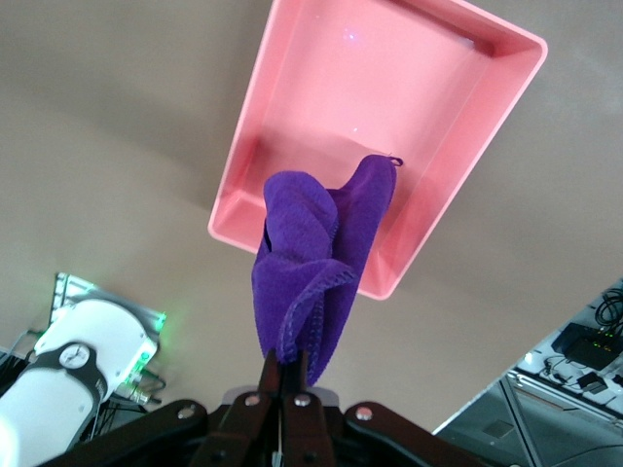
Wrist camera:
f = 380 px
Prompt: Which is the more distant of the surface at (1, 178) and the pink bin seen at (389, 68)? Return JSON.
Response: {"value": "surface at (1, 178)"}

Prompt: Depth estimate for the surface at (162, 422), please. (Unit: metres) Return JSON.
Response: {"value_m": 0.104}

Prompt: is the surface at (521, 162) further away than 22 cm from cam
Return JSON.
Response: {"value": true}

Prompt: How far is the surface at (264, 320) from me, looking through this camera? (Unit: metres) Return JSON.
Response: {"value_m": 0.168}

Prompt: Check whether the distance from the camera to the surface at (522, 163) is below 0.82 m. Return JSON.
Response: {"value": true}

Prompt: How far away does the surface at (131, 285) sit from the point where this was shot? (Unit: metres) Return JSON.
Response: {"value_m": 0.641}

